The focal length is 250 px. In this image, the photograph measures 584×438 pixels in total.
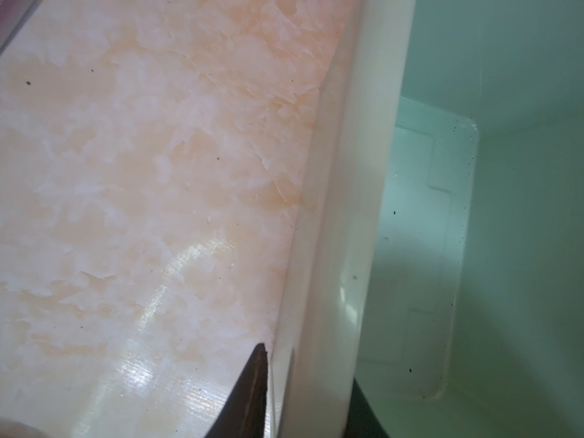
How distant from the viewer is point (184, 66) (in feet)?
0.780

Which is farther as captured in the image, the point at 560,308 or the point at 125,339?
the point at 125,339

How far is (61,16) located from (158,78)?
9.4cm

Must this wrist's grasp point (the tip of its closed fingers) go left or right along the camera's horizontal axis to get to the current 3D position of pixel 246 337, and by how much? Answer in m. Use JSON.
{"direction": "left", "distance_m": 0.045}

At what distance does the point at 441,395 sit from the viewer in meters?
0.262

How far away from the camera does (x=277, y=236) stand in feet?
0.817

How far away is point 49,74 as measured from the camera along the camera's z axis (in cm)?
21.8

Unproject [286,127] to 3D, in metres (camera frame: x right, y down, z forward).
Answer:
(-0.006, -0.089, 0.253)

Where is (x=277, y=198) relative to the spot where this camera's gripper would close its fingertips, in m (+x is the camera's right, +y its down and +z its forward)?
(-0.016, -0.069, 0.155)

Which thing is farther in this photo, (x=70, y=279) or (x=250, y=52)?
(x=250, y=52)

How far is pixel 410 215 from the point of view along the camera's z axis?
264 millimetres

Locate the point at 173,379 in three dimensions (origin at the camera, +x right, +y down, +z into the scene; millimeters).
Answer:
(-109, 138, 231)

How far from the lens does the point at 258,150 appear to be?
0.813 ft

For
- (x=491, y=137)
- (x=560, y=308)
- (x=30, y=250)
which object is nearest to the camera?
(x=560, y=308)

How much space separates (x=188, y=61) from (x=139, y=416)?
1.027ft

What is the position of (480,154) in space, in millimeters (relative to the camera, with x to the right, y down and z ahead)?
(209, -67, 266)

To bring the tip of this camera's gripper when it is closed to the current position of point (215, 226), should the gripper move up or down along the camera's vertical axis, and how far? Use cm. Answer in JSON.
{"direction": "up", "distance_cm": 4.2}

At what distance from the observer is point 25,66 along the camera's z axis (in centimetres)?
21.5

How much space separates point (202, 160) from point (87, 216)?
4.31 inches

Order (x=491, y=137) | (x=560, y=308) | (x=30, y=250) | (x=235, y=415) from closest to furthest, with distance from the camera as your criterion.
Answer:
(x=235, y=415) < (x=560, y=308) < (x=30, y=250) < (x=491, y=137)

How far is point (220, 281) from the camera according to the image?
0.239 meters

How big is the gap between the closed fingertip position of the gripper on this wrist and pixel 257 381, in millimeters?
24

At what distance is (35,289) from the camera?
8.41 inches

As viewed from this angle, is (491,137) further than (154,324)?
Yes

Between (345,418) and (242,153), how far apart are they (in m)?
0.222

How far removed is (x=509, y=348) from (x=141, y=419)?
33.3 centimetres
